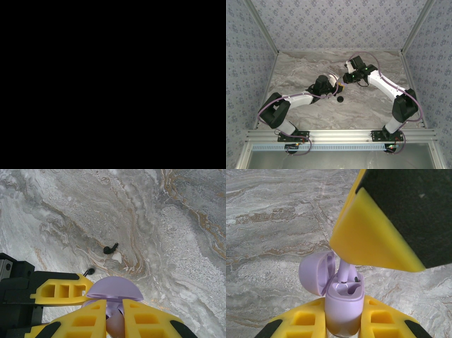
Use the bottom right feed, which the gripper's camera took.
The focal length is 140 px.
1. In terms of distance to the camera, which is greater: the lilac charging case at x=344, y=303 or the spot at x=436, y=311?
That would be the spot at x=436, y=311.
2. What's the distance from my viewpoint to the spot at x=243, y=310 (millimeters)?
About 181 mm from the camera.
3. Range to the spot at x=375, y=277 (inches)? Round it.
Looks like 11 in.
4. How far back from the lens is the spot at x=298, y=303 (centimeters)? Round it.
21 cm, roughly.
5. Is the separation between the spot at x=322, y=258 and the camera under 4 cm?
no
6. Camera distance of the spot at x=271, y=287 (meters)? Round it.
0.21 m or so.
